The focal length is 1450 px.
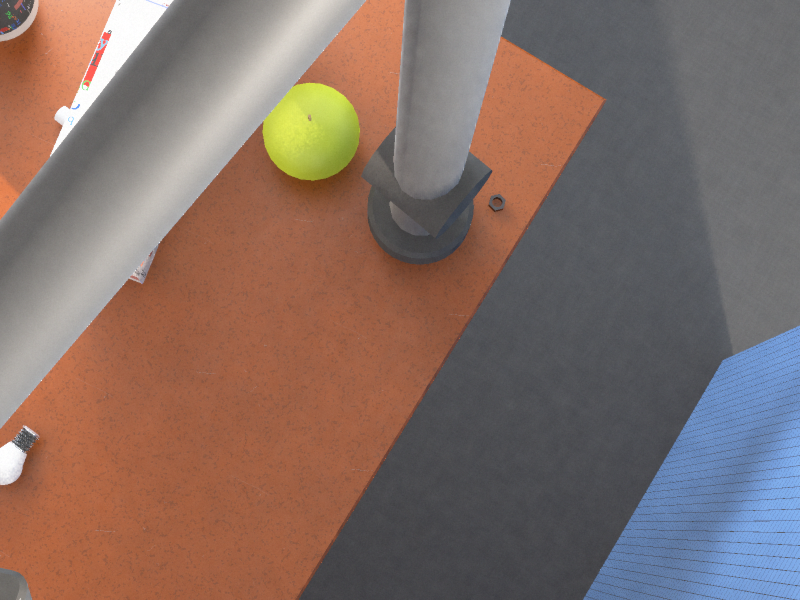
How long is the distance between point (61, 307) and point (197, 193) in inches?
2.63

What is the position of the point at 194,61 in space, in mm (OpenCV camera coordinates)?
(-69, -80, 487)

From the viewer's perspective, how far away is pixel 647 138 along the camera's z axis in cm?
191.5

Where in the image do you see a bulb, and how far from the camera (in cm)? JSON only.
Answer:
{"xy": [15, 455], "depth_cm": 115.1}

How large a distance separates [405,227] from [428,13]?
49.6cm

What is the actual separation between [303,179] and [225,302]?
0.397 feet

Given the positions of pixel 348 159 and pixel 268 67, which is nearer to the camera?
pixel 268 67

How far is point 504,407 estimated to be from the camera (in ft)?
6.086

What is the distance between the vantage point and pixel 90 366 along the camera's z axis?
1187mm

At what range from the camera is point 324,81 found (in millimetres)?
1230

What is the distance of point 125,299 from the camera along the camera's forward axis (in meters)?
1.197

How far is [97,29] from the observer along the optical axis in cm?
123.1

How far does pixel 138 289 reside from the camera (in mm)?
1198

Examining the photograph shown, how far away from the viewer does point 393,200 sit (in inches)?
41.97

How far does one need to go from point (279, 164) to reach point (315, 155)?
0.036 meters

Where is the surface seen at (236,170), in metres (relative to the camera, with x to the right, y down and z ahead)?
(-0.137, -0.109, 1.216)

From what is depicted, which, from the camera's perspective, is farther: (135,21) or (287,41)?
(135,21)

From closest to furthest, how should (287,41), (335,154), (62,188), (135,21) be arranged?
(287,41) < (62,188) < (135,21) < (335,154)
